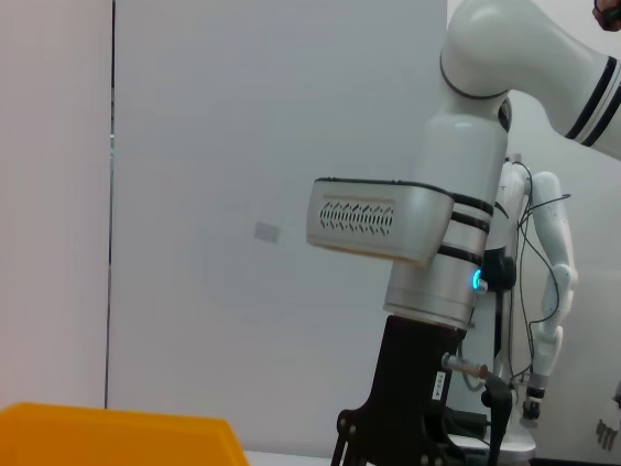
From the lens, the point at (197,423) is about 53.2 centimetres away.
The estimated depth of the trash can at pixel (87,454) from the camera is 54.3 centimetres.
In this image, the point at (547,310) is behind the point at (222,181) by roughly 153.1 centimetres.
The point at (374,6) sits 79.5 centimetres from the camera.
